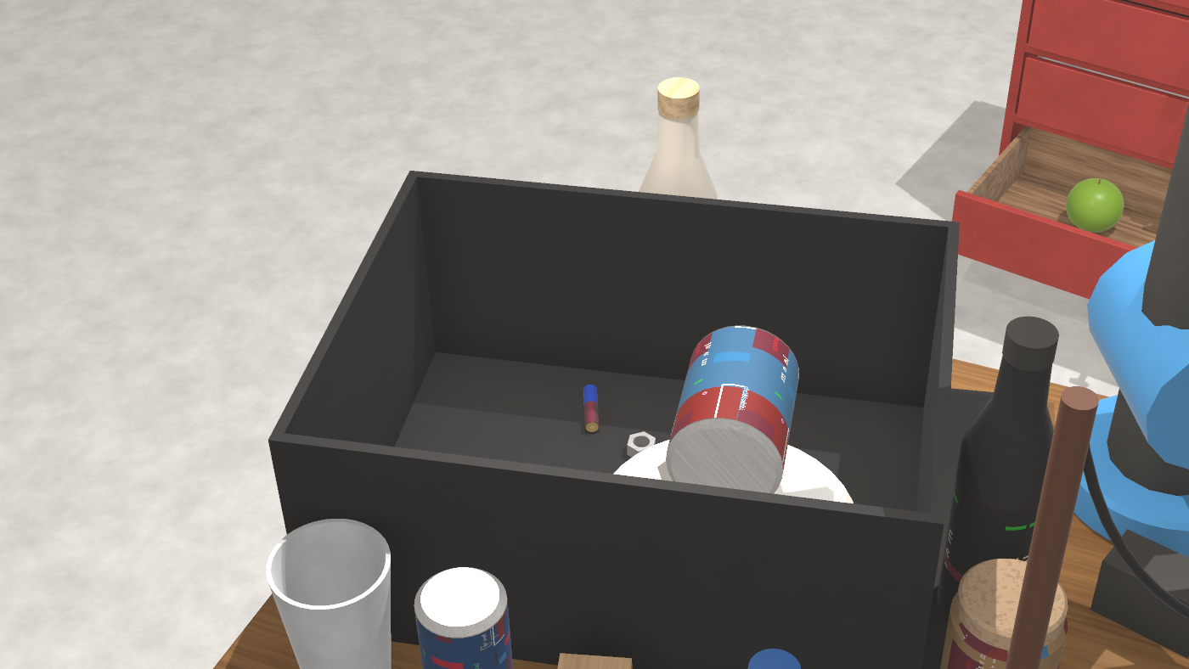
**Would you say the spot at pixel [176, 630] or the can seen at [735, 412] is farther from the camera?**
Given the spot at pixel [176, 630] and the can seen at [735, 412], the farther one from the lens is the spot at pixel [176, 630].

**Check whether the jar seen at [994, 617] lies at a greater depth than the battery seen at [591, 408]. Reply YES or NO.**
NO.

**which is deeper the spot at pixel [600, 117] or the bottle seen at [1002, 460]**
Of the spot at pixel [600, 117] and the bottle seen at [1002, 460], the one sitting further away is the spot at pixel [600, 117].

